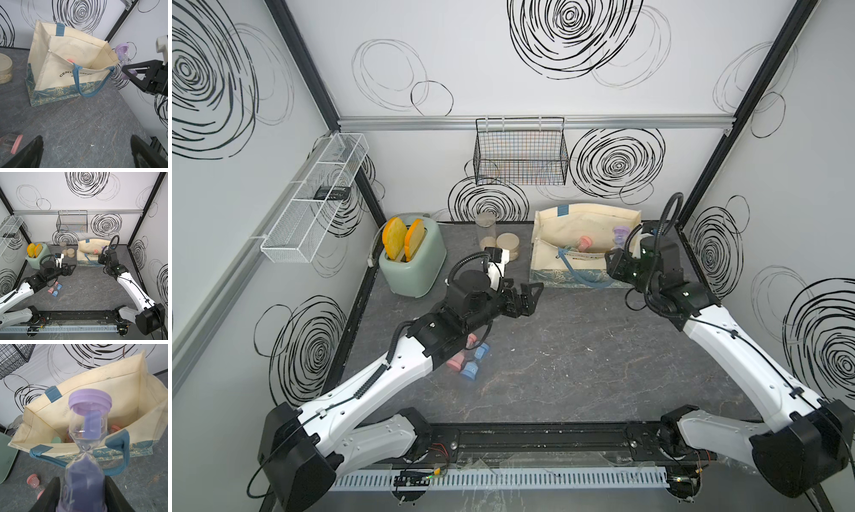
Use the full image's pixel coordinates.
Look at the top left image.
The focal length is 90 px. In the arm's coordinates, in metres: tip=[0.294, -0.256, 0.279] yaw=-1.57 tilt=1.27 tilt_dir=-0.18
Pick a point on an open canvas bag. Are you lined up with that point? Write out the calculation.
Open canvas bag: pixel (55, 69)
Spot straight below the gripper: (37, 164)
Offset right in the image ≈ -0.044 m, after correcting for the viewing angle (in raw pixels, the point is right of the landing spot)
Offset up in the image ≈ 0.184 m
Image right, in the arm's axes = (cos(yaw), sin(yaw)) = (cos(-1.57), sin(-1.57)) = (0.001, -1.000)
Image up, in the arm's axes = (-sin(yaw), cos(yaw)) = (1.000, 0.001)
Move = offset right × image right + offset up × image up = -0.044 × (0.001, -1.000) + 0.184 × (1.000, 0.001) = (0.184, 0.044) m
New position = tip + move = (0.294, -0.256) + (0.184, 0.044) = (0.478, -0.212) m
Distance to move = √(0.184² + 0.044²) = 0.189 m
Lined up (within 0.02 m)? 0.189 ≥ 0.02, so no
